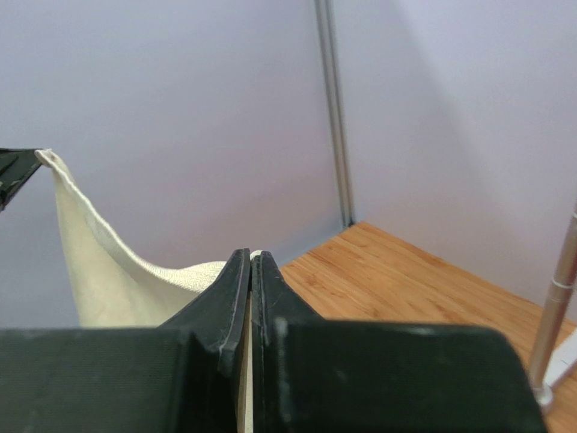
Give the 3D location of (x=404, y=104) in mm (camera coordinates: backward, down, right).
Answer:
(-857, -239, 245)

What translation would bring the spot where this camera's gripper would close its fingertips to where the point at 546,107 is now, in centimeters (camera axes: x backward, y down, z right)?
(-48.9, -18.6, 41.3)

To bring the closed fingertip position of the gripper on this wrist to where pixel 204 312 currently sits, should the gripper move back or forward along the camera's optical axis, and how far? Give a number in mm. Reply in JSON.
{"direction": "back", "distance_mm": 63}

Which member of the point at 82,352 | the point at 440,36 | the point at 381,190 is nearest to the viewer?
the point at 82,352

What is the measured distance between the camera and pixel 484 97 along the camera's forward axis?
70.8 cm

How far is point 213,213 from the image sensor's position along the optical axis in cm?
95.0

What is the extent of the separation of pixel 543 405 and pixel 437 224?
408 millimetres

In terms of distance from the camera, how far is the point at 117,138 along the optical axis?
29.92 inches

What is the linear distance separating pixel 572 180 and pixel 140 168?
0.784m

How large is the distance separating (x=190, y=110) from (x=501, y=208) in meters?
0.658

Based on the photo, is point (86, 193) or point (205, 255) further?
point (205, 255)

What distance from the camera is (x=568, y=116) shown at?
62.0cm

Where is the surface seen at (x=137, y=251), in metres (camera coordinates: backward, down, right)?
(-0.871, 0.082, -0.351)

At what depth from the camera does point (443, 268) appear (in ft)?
3.046

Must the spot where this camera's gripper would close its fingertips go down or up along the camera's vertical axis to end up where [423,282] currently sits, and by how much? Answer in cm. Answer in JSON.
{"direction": "down", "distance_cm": 13.1}

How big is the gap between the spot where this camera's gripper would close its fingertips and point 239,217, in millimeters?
856

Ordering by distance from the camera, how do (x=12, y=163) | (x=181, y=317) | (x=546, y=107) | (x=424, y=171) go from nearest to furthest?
1. (x=181, y=317)
2. (x=12, y=163)
3. (x=546, y=107)
4. (x=424, y=171)

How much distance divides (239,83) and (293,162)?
0.259 m

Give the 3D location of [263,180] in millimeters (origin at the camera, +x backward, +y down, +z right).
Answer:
(-1001, -92, -67)

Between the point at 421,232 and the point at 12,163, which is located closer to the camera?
the point at 12,163

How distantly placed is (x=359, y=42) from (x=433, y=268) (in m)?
0.539

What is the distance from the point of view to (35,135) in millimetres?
671

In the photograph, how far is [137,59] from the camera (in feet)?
2.394

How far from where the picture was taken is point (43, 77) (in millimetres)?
647

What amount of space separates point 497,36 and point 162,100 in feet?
2.001

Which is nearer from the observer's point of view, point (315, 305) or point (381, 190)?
point (315, 305)

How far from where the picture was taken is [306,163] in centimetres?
106.2
